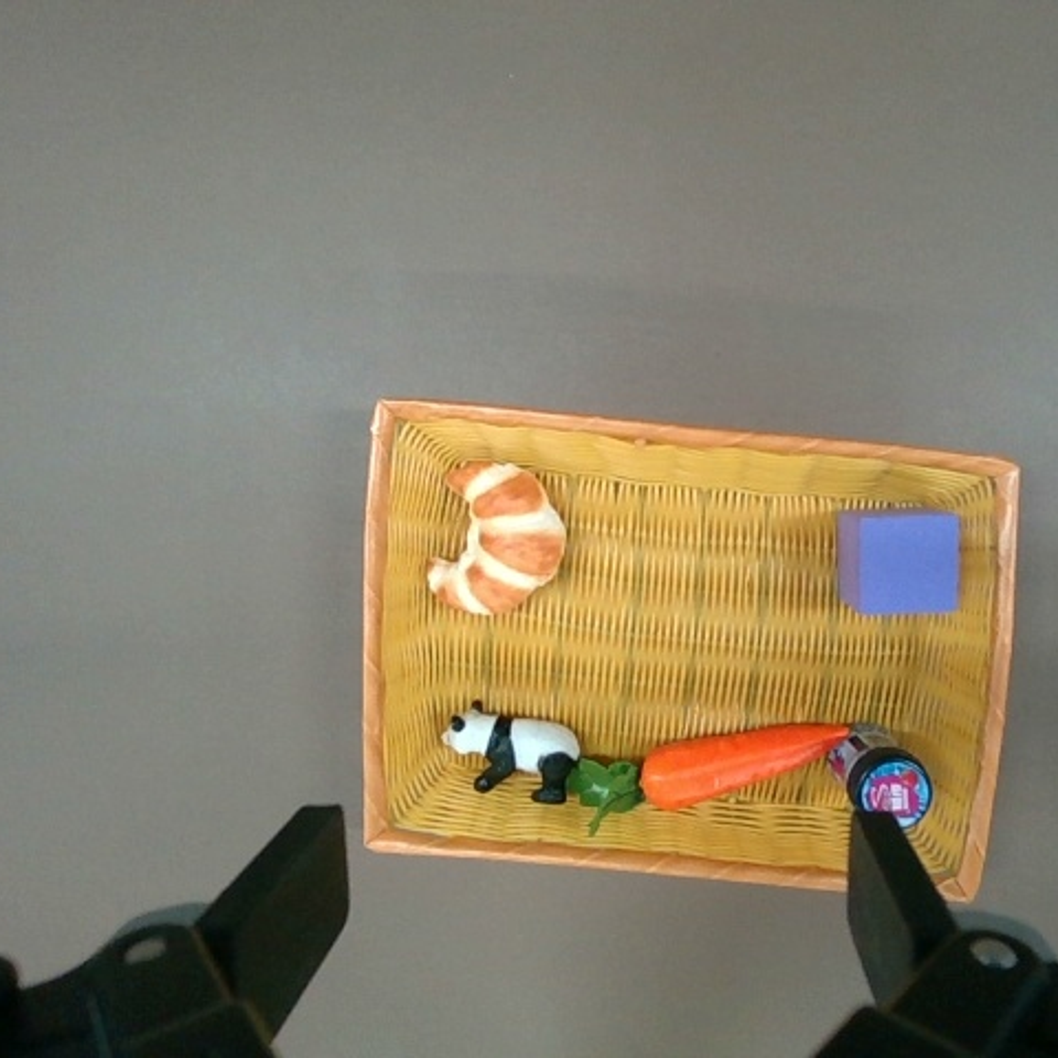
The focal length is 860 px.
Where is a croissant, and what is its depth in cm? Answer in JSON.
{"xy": [514, 552], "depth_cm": 52.8}
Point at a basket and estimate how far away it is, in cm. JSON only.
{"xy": [691, 618], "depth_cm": 58.5}
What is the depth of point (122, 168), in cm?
55.7
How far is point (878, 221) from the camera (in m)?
0.57
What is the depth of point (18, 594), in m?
0.58
